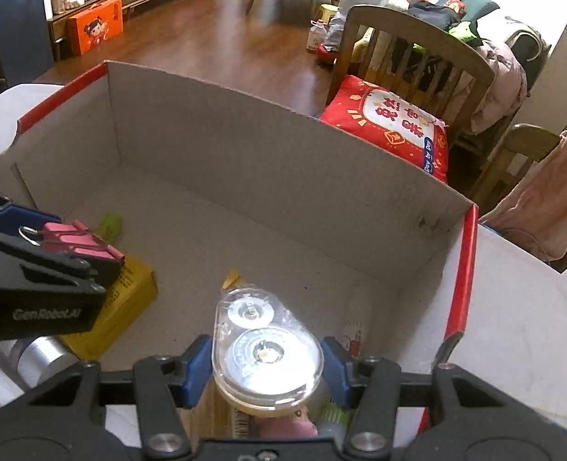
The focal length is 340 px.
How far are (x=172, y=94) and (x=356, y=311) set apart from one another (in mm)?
200

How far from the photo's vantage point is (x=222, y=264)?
24.5cm

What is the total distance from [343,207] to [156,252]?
0.450ft

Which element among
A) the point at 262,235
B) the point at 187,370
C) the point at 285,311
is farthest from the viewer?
the point at 262,235

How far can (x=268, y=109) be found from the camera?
0.658ft

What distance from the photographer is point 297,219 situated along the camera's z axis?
250 mm

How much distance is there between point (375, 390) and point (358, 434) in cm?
2.1

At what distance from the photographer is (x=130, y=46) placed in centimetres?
201.6

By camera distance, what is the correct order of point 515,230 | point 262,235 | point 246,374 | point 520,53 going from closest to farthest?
point 246,374
point 262,235
point 515,230
point 520,53

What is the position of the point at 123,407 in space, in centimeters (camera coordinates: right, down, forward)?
(-9.7, 10.6, 17.2)

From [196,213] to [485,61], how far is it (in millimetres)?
911

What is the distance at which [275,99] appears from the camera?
1783mm

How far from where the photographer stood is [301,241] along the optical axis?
0.264 metres

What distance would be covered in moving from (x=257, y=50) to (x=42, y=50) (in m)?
1.483

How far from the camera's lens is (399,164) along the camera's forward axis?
0.617ft

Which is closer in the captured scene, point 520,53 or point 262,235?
point 262,235

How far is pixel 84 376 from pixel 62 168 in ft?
0.676

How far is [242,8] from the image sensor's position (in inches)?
110.04

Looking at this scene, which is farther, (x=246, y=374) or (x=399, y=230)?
(x=399, y=230)

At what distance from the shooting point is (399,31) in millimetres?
833

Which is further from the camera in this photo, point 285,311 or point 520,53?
point 520,53

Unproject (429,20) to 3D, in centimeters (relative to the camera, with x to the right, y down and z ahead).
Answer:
(67.1, -98.0, 126.2)

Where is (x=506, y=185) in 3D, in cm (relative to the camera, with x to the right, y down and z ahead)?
(50.9, -11.4, 66.3)
